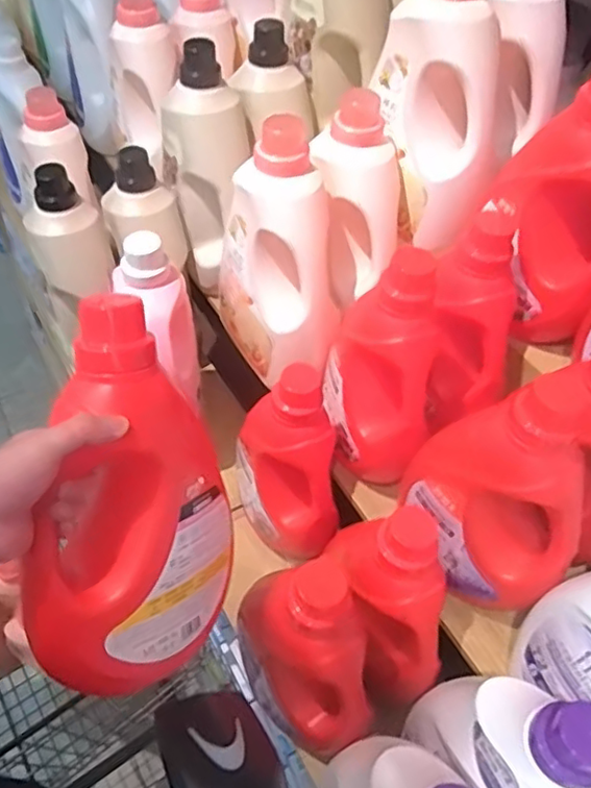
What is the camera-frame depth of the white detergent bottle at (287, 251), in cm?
87.6
